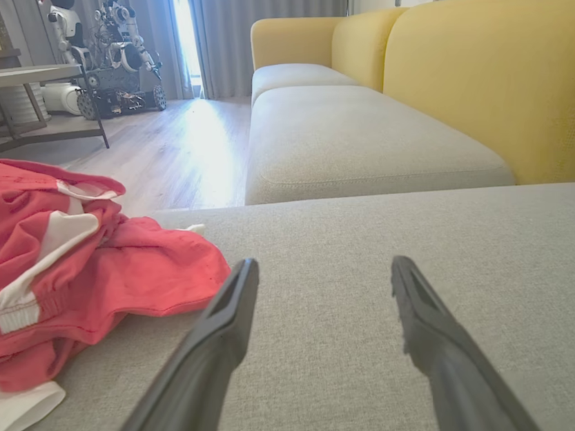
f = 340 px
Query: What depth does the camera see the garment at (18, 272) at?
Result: Roughly 22.5 cm.
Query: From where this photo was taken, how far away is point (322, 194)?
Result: Roughly 64.0 cm.
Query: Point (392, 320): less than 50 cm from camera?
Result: Yes.
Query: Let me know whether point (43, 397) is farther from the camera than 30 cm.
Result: No.
